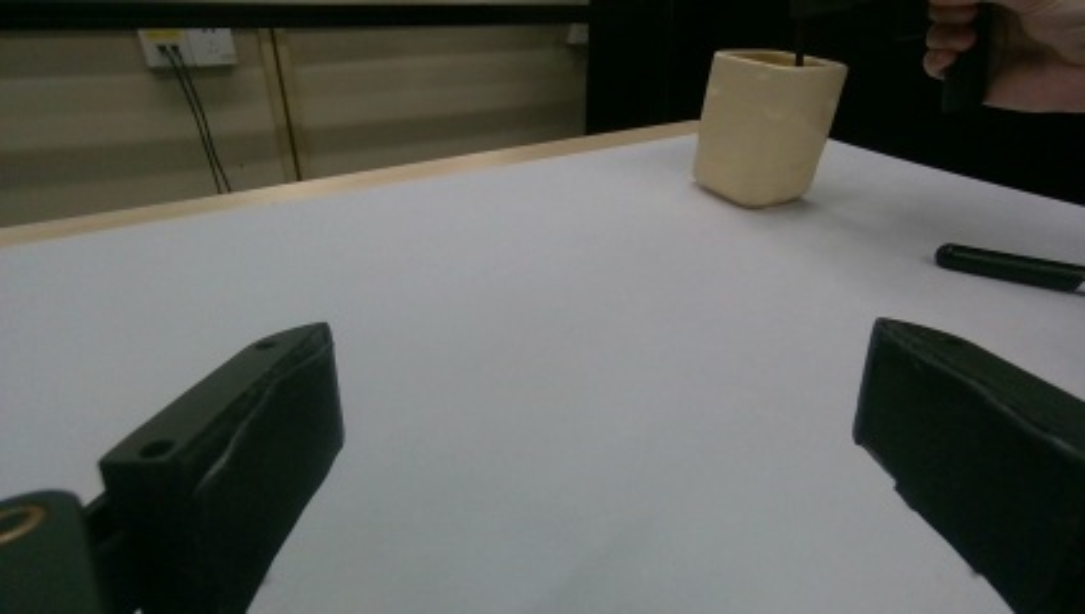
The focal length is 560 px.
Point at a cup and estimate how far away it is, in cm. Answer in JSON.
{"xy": [771, 124], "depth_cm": 40.9}
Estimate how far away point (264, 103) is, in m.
1.310
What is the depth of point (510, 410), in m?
0.238
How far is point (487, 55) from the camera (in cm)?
159.4
